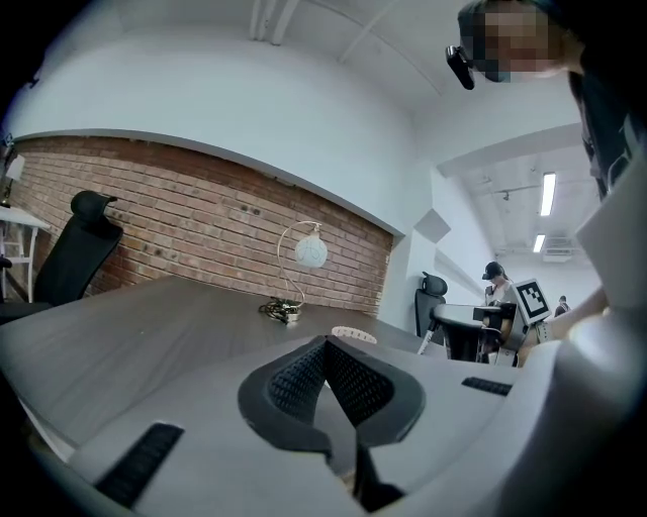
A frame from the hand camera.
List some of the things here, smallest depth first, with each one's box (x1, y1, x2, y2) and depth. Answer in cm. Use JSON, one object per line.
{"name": "white plastic basket", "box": [332, 326, 377, 344], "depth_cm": 29.7}
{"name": "white table lamp", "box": [276, 221, 328, 321], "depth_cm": 56.6}
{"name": "black office chair", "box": [414, 272, 448, 344], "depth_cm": 102.9}

